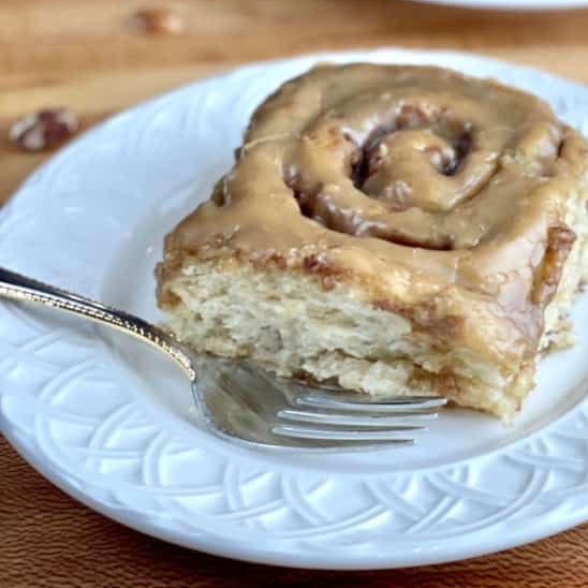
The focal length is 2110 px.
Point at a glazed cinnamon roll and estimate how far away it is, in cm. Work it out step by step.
Location: (393, 238)
Opposite edges: (158, 267), (587, 215)
Apparent size = √((587 − 158)² + (267 − 215)²) = 432 px
Actual size ≈ 10.4 cm
Depth = focal length × actual size ÷ apparent size = 2110 × 10.4 ÷ 432 = 50.8 cm
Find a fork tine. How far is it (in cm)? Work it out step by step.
Location: (352, 421)
Opposite edges: (277, 415), (425, 426)
Apparent size = √((425 − 277)² + (426 − 415)²) = 148 px
Actual size ≈ 3.5 cm
Depth = focal length × actual size ÷ apparent size = 2110 × 3.5 ÷ 148 = 49.9 cm
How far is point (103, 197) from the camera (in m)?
0.561
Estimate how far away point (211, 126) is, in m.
0.593
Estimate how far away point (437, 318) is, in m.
0.487
